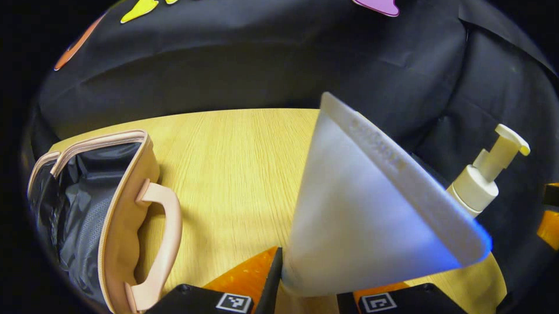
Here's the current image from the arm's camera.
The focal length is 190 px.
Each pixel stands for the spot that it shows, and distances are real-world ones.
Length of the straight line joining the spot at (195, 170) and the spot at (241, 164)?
7.0 cm
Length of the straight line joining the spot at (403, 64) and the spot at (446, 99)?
27.6 cm
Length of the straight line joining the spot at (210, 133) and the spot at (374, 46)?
43.0 cm
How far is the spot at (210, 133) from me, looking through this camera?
32.5 cm
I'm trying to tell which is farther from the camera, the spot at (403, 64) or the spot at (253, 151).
The spot at (403, 64)
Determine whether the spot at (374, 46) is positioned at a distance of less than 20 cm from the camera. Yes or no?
No
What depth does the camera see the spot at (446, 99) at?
43.3 cm
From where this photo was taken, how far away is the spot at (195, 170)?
24.9 cm
